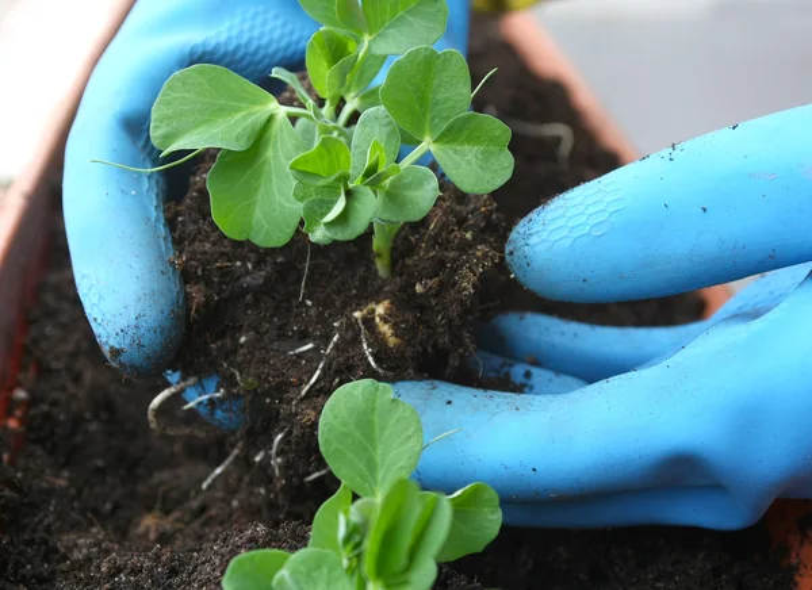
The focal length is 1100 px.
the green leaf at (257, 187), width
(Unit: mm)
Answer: approx. 19 millimetres
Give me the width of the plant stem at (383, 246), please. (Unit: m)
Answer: approx. 0.004 metres
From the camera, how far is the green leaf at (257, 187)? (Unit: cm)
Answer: approx. 22.0 centimetres
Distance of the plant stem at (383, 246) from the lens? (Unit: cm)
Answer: approx. 23.0 centimetres
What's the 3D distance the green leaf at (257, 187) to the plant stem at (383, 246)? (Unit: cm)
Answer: approx. 2.9 centimetres
